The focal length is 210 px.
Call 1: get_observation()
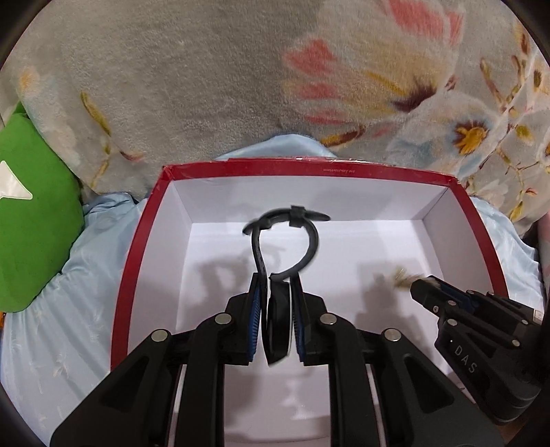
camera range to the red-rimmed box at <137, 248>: 131 mm.
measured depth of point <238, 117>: 202 mm.
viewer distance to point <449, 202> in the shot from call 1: 196 mm.
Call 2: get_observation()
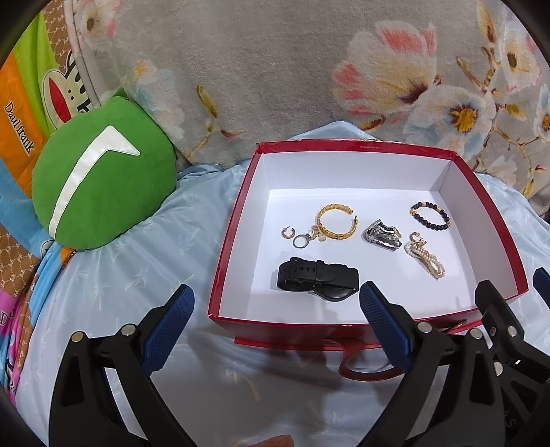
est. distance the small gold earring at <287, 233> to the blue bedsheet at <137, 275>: 240 mm.
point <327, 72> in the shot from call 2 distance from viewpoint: 256 mm.
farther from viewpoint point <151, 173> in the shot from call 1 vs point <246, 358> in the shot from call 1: Point <151, 173> in the shot from call 1.
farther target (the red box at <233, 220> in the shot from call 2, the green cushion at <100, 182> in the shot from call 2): The green cushion.
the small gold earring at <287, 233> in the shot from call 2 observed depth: 296 mm.
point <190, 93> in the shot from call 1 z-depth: 168 mm.
